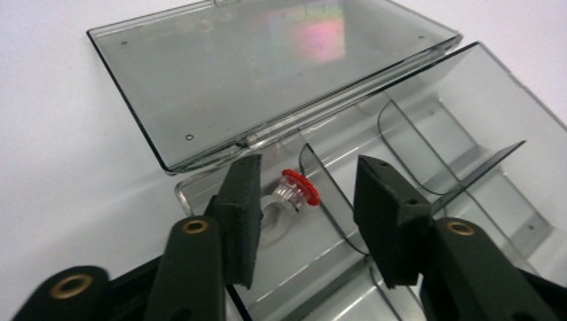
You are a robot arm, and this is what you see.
Along the camera's viewing axis, the box @ (470, 134) is nineteen centimetres out.
The box @ (470, 134) and point (117, 72) are twenty-two centimetres apart.
The estimated depth of point (162, 171) from the camera is fifteen centimetres.
The depth of point (257, 107) is fourteen centimetres.
Measured from the camera, the farther of point (117, 72) and point (102, 20) is point (102, 20).
As for point (236, 31) and point (84, 135), the farther away is point (236, 31).
From where the picture was taken, point (86, 143) is about fifteen centimetres away.
